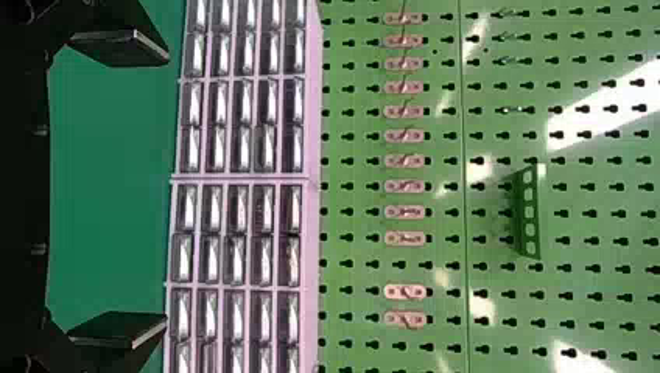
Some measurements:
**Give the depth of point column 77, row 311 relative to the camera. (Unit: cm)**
36.7 centimeters from the camera.

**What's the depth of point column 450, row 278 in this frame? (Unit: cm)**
Close to 62.2 centimeters.

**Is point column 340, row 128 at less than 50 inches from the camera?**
Yes

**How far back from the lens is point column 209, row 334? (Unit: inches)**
Maybe 19.7 inches.

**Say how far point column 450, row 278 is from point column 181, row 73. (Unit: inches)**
Approximately 23.5 inches.

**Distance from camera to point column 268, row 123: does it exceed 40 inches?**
No

